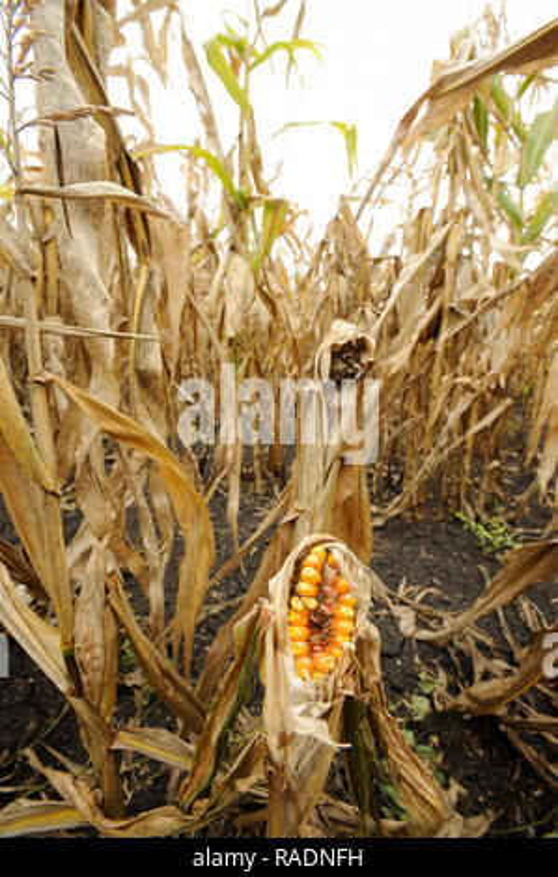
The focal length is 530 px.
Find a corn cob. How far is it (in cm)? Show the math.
Pixel: (320, 614)
Opposite edges: (316, 680), (323, 547)
Apparent span = sqrt((323 - 316)^2 + (680 - 547)^2) = 133 px
Physical span: about 10.3 cm
Distance from the camera = focal length * physical span / apparent span = 530 * 10.3 / 133 = 41.0 cm
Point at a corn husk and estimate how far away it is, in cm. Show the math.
Pixel: (333, 717)
Opposite edges: (299, 545), (366, 833)
Apparent span = sqrt((366 - 299)^2 + (833 - 545)^2) = 296 px
Physical span: about 22.8 cm
Distance from the camera = focal length * physical span / apparent span = 530 * 22.8 / 296 = 40.8 cm
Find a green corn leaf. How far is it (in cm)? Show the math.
Pixel: (223, 709)
Opposite edges: (187, 808), (258, 607)
Apparent span = sqrt((258 - 187)^2 + (808 - 607)^2) = 213 px
Physical span: about 18.2 cm
Distance from the camera = focal length * physical span / apparent span = 530 * 18.2 / 213 = 45.3 cm
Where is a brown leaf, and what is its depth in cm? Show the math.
Pixel: (180, 502)
Opposite edges: (53, 375), (187, 667)
Apparent span = sqrt((187 - 53)^2 + (667 - 375)^2) = 321 px
Physical span: about 30.5 cm
Distance from the camera = focal length * physical span / apparent span = 530 * 30.5 / 321 = 50.4 cm
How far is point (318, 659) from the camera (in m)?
0.412
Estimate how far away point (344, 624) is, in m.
0.410
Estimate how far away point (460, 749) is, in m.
0.708
